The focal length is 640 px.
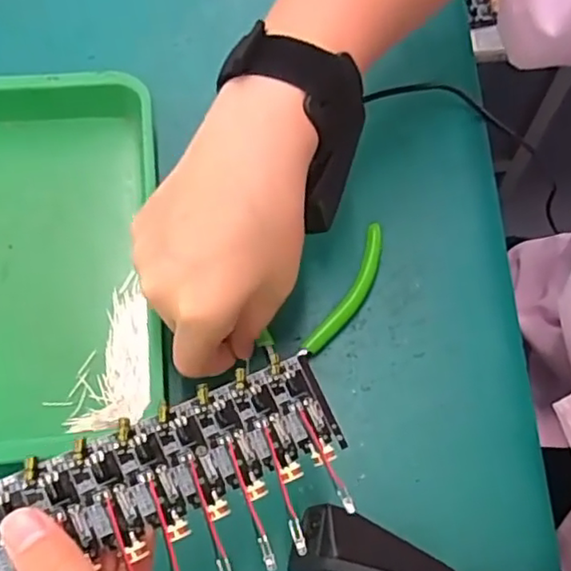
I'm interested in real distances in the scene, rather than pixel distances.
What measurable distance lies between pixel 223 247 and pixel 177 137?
165 millimetres

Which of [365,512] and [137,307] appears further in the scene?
[137,307]

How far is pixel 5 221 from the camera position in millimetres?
362

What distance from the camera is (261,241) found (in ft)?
0.88

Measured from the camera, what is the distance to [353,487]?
1.005 ft

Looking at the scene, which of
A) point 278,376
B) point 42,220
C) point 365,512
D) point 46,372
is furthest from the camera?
point 42,220

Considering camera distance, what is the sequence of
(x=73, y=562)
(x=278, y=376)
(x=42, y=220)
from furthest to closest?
(x=42, y=220) → (x=278, y=376) → (x=73, y=562)

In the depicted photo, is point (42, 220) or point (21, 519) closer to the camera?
point (21, 519)

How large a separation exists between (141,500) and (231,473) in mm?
33

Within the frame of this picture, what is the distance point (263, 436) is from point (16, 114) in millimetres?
255

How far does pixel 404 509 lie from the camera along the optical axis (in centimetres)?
30.0

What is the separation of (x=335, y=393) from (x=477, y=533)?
3.90 inches

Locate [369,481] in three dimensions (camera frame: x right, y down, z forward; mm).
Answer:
(42, 98, 308)

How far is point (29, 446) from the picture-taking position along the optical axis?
0.29 metres

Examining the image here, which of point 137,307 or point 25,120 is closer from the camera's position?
point 137,307

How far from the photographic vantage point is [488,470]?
31.8cm

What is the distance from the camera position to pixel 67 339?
0.34m

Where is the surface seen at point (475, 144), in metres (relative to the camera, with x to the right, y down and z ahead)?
(0.117, -0.085, 0.399)

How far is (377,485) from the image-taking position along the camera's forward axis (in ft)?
1.01

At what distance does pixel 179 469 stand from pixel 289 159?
0.436 ft

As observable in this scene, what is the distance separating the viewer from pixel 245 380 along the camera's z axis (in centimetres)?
24.6

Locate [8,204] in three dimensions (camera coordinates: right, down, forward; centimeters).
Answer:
(-15.2, -4.2, 36.7)

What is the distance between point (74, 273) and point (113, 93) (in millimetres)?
105
